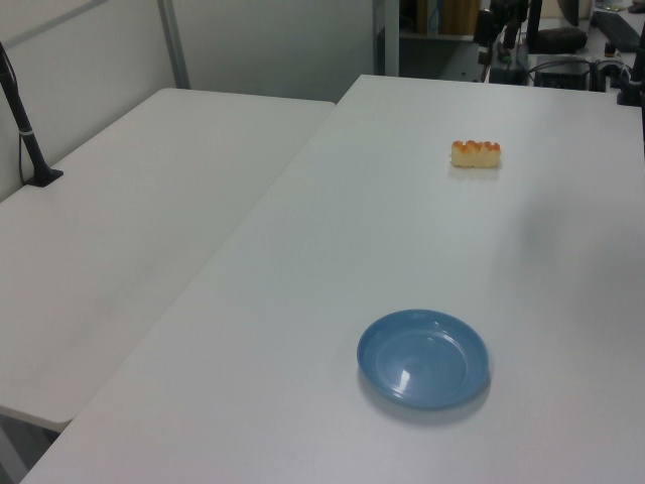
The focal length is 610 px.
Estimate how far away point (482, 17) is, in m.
1.070
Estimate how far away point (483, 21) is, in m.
1.071
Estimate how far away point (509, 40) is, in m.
1.180
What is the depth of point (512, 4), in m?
1.101
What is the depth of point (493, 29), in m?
1.098
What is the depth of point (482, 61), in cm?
112.7
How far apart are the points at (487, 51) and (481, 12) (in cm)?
7.5
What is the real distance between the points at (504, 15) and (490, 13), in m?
0.046
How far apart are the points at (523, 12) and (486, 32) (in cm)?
13.2
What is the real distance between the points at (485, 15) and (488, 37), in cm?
3.8
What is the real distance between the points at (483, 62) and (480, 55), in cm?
1.2
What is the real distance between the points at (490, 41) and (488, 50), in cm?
2.0
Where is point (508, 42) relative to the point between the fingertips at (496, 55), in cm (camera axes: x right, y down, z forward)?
2.8, -3.0, 1.7
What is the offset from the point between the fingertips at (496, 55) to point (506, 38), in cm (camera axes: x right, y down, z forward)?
2.4, -3.8, 1.6
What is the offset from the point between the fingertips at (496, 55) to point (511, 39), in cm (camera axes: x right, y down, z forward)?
3.2, -3.4, 1.0
